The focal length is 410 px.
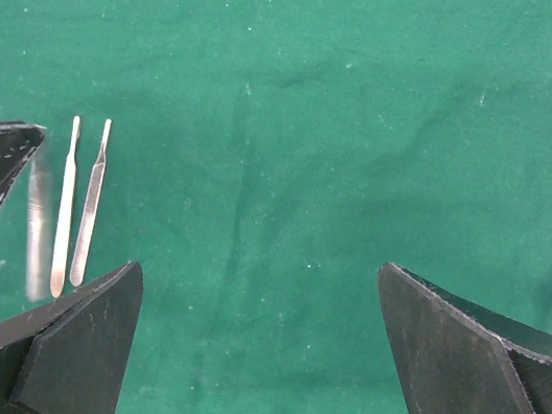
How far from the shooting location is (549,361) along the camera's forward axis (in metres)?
0.062

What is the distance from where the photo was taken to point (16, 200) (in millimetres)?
309

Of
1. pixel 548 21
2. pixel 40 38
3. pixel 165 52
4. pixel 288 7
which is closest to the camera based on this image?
pixel 548 21

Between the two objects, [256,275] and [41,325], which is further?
[256,275]

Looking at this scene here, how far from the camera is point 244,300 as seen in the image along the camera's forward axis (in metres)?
0.262

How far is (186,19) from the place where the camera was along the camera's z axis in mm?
257

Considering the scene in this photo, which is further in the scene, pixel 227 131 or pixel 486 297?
pixel 227 131

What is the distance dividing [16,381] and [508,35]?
0.796 feet

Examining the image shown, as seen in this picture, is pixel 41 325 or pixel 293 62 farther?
pixel 293 62

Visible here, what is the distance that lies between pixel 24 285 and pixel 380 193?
27.8cm

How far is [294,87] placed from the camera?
0.792 ft

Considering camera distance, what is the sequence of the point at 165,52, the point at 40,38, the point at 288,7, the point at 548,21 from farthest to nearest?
the point at 40,38 → the point at 165,52 → the point at 288,7 → the point at 548,21

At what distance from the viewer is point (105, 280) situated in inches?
4.74

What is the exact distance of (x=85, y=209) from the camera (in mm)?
291

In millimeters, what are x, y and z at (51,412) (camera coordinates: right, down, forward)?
(-47, 43, 83)

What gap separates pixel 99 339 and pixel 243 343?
167mm

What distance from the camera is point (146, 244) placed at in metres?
0.280

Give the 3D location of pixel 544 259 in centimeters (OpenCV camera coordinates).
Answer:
(13.7, 2.7, 21.2)

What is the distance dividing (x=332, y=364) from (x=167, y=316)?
116 millimetres

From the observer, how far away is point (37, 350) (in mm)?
78

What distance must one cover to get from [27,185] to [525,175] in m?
0.328

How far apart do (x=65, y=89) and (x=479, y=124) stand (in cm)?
26.6

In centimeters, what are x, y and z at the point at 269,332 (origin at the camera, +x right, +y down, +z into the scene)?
(-0.4, 8.0, 25.8)
